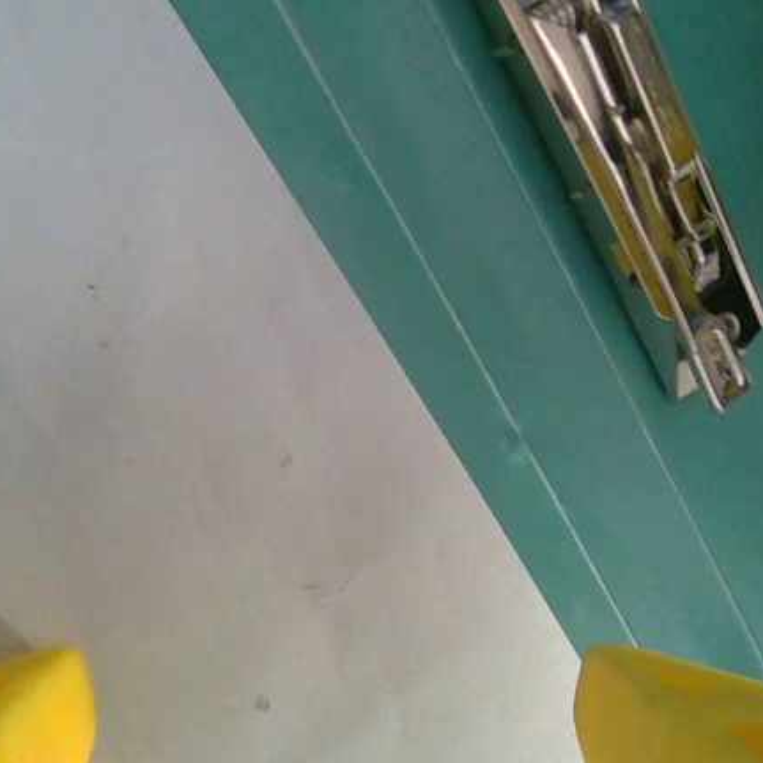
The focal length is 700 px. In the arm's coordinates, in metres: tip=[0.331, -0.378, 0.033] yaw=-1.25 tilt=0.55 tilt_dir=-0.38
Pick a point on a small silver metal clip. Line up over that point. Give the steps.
Small silver metal clip: pixel (593, 53)
Going straight down, the gripper lands at: (306, 656)
Offset right in the picture ≈ 0.045 m
Offset up in the picture ≈ 0.090 m
Picture right, in the arm's axes = (cos(yaw), sin(yaw)) = (cos(-1.25), sin(-1.25)) = (0.315, -0.949)
Picture up, in the arm's axes = (-sin(yaw), cos(yaw)) = (0.949, 0.315)
Move = offset right · picture right + offset up · picture up = 0.045 · (0.315, -0.949) + 0.090 · (0.949, 0.315) = (0.100, -0.014) m
Goal = tip + move = (0.331, -0.378) + (0.100, -0.014) = (0.431, -0.392) m
Distance to move = √(0.100² + (-0.014)²) = 0.101 m
Lined up before moving (within 0.02 m)? 0.101 ≥ 0.02, so no
